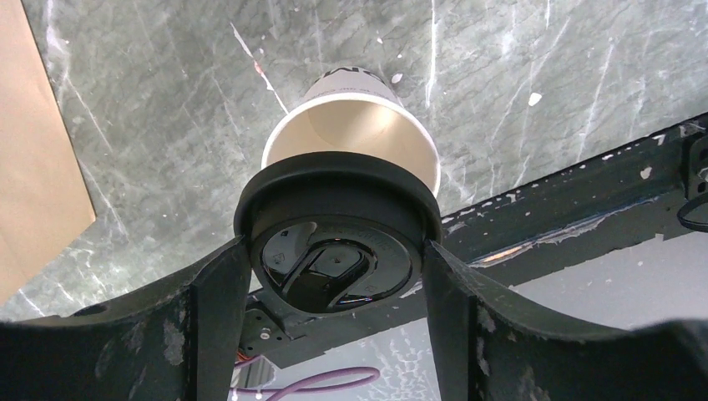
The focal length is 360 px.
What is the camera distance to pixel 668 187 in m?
0.315

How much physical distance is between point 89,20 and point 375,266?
251 mm

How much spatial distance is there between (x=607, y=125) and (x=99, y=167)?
41.4 cm

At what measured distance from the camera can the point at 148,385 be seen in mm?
71

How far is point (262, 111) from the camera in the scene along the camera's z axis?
0.893 feet

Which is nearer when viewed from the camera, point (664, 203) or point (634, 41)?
point (634, 41)

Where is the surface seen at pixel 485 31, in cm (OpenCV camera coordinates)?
(9.0, -11.7, 24.4)

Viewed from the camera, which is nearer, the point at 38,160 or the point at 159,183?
the point at 38,160

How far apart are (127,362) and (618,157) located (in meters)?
0.358

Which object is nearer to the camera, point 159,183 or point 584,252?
point 159,183

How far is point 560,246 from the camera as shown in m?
0.347

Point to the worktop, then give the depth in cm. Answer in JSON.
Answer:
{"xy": [167, 125], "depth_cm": 27.7}

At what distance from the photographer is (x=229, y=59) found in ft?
0.823

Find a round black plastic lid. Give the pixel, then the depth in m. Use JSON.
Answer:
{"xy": [334, 196], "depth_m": 0.124}

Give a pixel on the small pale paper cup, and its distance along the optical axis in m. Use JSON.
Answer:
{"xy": [351, 125], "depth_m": 0.266}

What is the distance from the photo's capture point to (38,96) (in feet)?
0.823

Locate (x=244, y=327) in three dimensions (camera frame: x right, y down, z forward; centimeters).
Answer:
(-12.0, 13.7, 39.7)

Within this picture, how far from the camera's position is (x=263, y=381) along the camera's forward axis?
0.464 metres

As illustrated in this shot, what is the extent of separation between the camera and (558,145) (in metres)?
0.293
